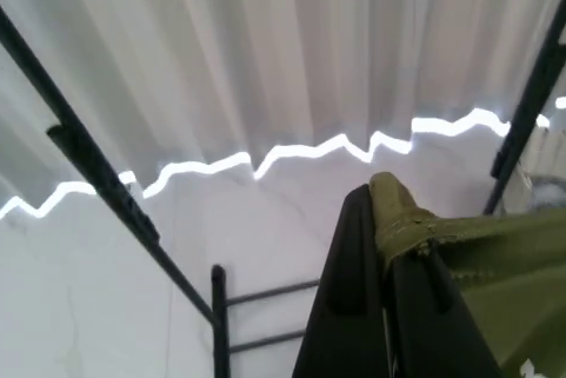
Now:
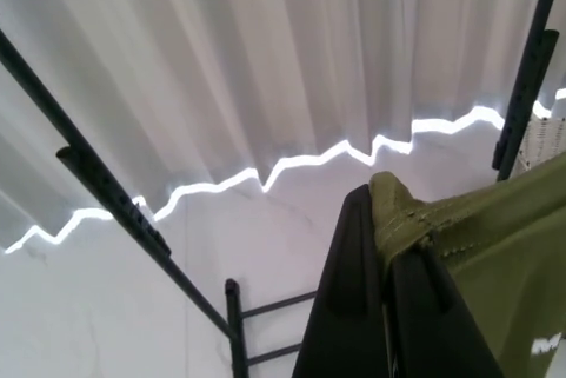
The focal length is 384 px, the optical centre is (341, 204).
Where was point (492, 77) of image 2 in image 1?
[495, 82]
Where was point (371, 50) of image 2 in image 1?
[377, 44]
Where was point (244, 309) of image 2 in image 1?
[229, 296]
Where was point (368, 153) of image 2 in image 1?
[366, 149]
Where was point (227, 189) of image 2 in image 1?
[219, 171]
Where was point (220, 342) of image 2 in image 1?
[203, 328]
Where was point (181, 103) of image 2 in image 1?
[179, 82]
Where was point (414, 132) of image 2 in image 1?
[414, 132]
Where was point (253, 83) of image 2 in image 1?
[254, 68]
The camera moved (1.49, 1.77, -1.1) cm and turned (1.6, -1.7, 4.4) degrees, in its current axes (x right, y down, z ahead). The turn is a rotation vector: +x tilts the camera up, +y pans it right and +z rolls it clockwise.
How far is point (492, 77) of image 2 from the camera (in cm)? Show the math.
Match in image 1: (495, 82)
Lens distortion: small
With the camera's turn undone = (495, 82) rotated by (-1.6, 1.7, -4.4) degrees = (497, 80)
Disparity in x = 497 − 492 = 5 px, too small to triangulate
Depth ≈ 148.2 cm
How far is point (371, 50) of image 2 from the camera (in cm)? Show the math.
Match in image 1: (377, 44)
Lens distortion: small
With the camera's turn undone = (377, 44) rotated by (-1.6, 1.7, -4.4) degrees = (376, 53)
Disparity in x = 376 − 371 = 5 px, too small to triangulate
Depth ≈ 125.7 cm
